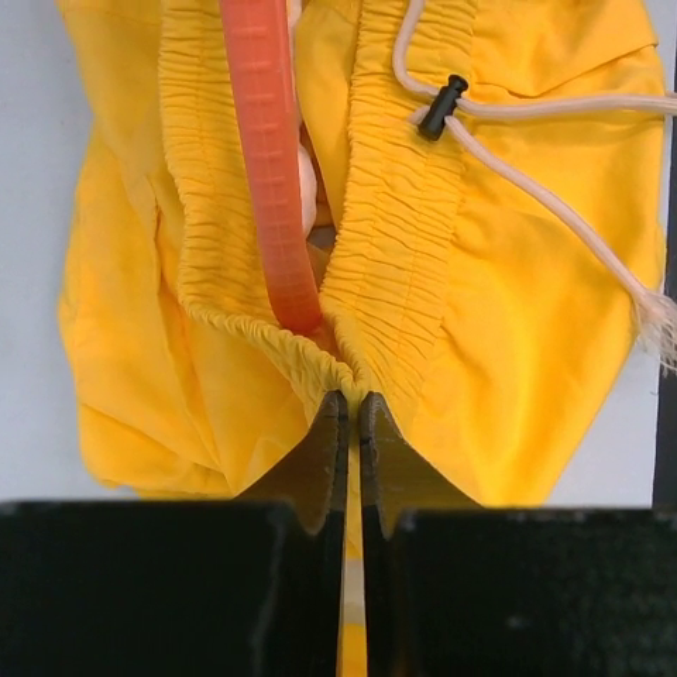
> Should an alarm that triggers when the pale flat drawstring is left of the gripper in the camera view stay silent?
yes
> Should the camera pan right to bring the pale flat drawstring to the centre of the shot?
yes
